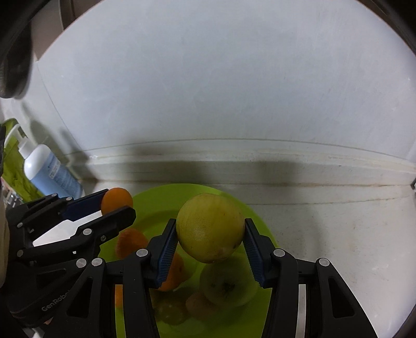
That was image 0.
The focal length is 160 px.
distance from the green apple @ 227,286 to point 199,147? ~0.145 meters
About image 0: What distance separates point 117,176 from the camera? ~0.229 meters
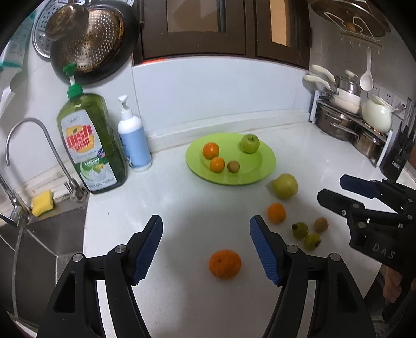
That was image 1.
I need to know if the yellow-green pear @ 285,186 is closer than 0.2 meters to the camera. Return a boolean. false
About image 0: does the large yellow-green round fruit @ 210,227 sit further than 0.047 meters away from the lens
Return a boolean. true
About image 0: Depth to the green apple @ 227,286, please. ~0.098 meters
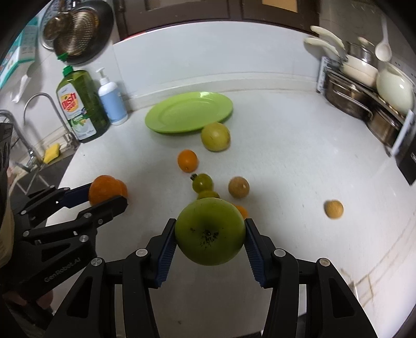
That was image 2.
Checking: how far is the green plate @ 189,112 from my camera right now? ~0.382 meters
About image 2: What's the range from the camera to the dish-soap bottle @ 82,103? ~0.292 meters
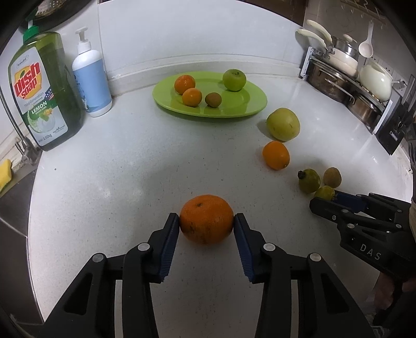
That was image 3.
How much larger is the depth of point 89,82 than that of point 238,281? ~0.072 meters
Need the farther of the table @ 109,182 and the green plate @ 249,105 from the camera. the green plate
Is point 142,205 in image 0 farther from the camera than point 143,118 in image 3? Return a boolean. false
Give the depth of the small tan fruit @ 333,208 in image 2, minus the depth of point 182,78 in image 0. 0.046 meters
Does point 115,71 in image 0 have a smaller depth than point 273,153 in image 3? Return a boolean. true
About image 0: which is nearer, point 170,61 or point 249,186 point 170,61
